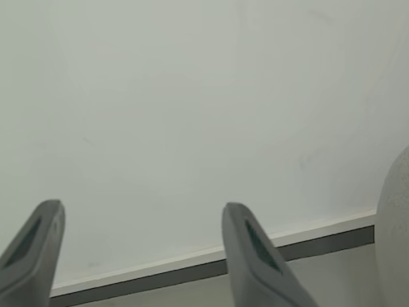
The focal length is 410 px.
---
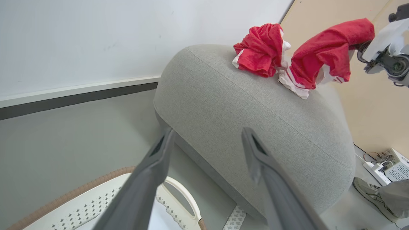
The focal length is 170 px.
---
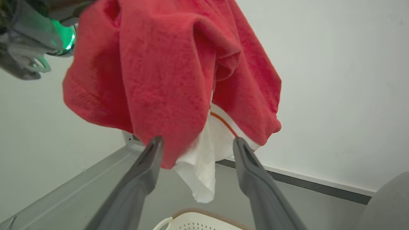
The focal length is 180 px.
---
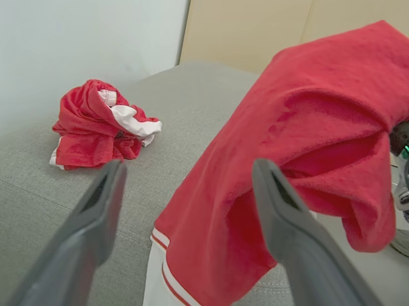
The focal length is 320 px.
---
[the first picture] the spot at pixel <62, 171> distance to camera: 75 centimetres
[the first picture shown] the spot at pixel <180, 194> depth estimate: 77 centimetres
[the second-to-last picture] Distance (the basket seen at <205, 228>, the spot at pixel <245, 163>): 50 centimetres
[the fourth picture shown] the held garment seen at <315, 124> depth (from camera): 17 centimetres
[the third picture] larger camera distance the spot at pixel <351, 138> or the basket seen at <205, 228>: The spot at pixel <351, 138>
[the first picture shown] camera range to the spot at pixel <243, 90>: 68 centimetres
